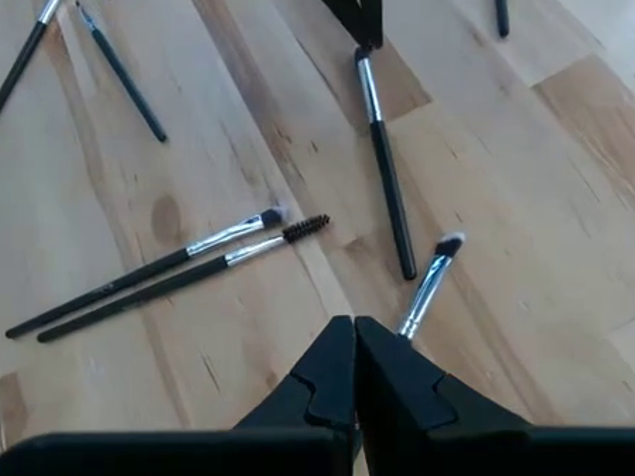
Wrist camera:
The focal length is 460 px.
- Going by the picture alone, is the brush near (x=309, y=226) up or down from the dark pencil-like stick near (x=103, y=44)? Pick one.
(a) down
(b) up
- a
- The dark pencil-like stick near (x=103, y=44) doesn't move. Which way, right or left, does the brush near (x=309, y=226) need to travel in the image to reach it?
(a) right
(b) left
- b
